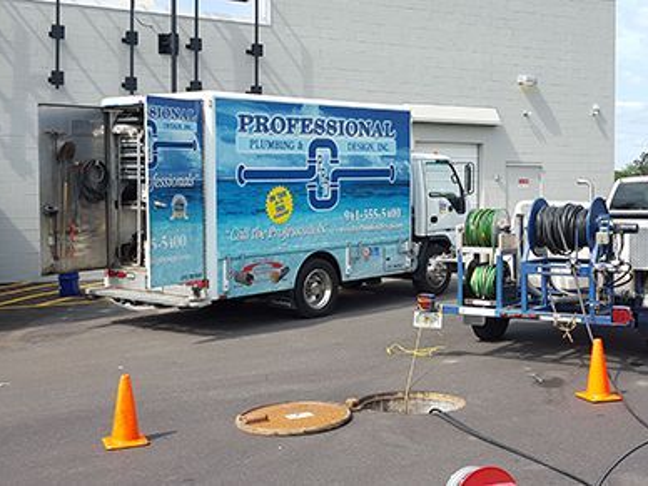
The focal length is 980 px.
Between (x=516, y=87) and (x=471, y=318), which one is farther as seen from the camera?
(x=516, y=87)

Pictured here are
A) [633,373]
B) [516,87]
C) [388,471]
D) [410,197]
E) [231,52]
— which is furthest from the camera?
[516,87]

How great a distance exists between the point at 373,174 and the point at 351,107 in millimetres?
1096

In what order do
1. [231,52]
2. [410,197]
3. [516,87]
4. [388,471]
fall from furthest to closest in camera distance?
[516,87]
[231,52]
[410,197]
[388,471]

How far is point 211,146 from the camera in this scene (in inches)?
494

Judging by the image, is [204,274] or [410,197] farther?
[410,197]

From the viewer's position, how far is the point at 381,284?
18335 mm

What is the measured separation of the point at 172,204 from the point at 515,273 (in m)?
4.37

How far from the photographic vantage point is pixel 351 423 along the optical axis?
765cm

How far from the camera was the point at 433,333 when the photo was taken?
12.2m

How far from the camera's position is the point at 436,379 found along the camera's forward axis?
9.25m

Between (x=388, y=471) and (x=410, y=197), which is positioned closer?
(x=388, y=471)

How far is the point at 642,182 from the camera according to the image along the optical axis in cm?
1535

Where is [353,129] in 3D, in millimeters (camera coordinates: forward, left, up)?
(14392, -431, 1663)

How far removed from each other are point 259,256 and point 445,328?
265 cm

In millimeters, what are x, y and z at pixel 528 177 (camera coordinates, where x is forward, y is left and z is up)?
(25320, -5341, 1704)

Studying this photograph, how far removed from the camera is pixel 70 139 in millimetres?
12963

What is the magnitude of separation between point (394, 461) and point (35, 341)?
23.3 feet

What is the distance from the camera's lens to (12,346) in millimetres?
12085

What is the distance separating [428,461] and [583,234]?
3938 mm

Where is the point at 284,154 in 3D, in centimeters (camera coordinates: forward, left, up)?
(1339, 52, 120)

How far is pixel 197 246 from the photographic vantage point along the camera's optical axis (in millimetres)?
12536

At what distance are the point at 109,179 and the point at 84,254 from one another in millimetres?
1035
